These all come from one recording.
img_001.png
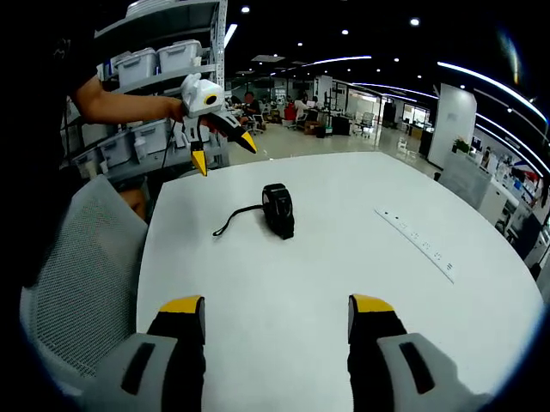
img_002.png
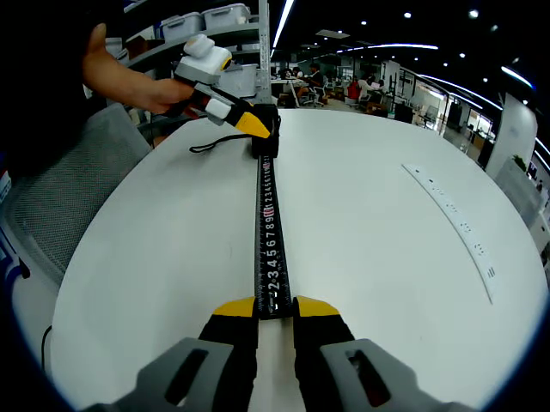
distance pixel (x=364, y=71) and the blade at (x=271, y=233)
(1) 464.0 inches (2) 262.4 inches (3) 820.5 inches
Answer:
(2) 262.4 inches
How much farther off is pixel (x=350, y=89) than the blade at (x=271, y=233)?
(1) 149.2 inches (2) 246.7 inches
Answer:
(1) 149.2 inches
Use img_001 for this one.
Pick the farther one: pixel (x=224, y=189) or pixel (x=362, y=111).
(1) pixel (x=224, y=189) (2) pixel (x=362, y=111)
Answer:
(2) pixel (x=362, y=111)
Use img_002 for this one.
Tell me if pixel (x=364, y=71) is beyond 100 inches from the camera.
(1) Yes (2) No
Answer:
(1) Yes
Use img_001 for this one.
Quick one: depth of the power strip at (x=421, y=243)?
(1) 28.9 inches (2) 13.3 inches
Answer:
(2) 13.3 inches
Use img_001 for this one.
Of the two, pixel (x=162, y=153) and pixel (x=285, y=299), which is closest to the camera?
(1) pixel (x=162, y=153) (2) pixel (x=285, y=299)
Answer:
(2) pixel (x=285, y=299)
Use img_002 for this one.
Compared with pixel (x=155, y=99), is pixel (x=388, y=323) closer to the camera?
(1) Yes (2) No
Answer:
(1) Yes
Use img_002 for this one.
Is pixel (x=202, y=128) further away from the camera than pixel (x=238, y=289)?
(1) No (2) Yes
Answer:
(2) Yes
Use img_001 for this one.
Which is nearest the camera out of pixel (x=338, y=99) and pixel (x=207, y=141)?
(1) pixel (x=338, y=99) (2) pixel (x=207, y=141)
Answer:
(2) pixel (x=207, y=141)
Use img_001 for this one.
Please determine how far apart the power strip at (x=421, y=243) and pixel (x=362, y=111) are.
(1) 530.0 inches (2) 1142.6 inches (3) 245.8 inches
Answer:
(3) 245.8 inches
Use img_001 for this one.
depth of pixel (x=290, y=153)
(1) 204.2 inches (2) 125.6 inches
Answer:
(2) 125.6 inches
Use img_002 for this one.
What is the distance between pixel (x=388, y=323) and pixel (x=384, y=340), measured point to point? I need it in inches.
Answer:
0.6 inches
